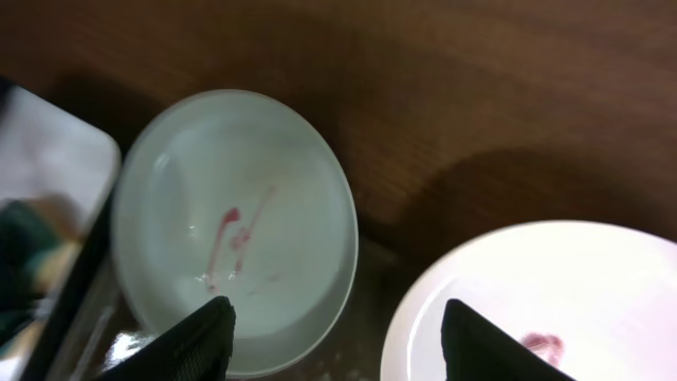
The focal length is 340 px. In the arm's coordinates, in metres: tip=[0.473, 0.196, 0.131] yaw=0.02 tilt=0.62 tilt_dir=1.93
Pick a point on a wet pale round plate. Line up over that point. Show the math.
Wet pale round plate: pixel (231, 163)
Where the gripper would land: (383, 271)
Gap right in the image ≈ -0.106 m
Gap up in the image ≈ 0.074 m
Image right, in the arm's axes = (cos(yaw), sin(yaw)) = (cos(0.02), sin(0.02)) = (1.000, 0.020)
Image up, in the arm's axes = (-sin(yaw), cos(yaw)) = (-0.020, 1.000)
Move = gap right · image right + gap up · image up = -0.106 · (1.000, 0.020) + 0.074 · (-0.020, 1.000) = (-0.107, 0.072) m
Target = tip + move = (0.473, 0.196) + (-0.107, 0.072) = (0.366, 0.268) m
Distance to move = √((-0.107)² + 0.072²) = 0.129 m
Lined up already (within 0.02 m)? 0.129 ≥ 0.02, so no
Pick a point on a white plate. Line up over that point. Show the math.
White plate: pixel (567, 279)
Where the gripper would land: (383, 271)
Gap right in the image ≈ 0.102 m
Gap up in the image ≈ 0.000 m
Image right, in the arm's axes = (cos(yaw), sin(yaw)) = (cos(0.02), sin(0.02)) = (1.000, 0.020)
Image up, in the arm's axes = (-sin(yaw), cos(yaw)) = (-0.020, 1.000)
Move = gap right · image right + gap up · image up = 0.102 · (1.000, 0.020) + 0.000 · (-0.020, 1.000) = (0.102, 0.002) m
Target = tip + move = (0.473, 0.196) + (0.102, 0.002) = (0.575, 0.198) m
Distance to move = √(0.102² + 0.002²) = 0.102 m
Lined up already (within 0.02 m)? 0.102 ≥ 0.02, so no
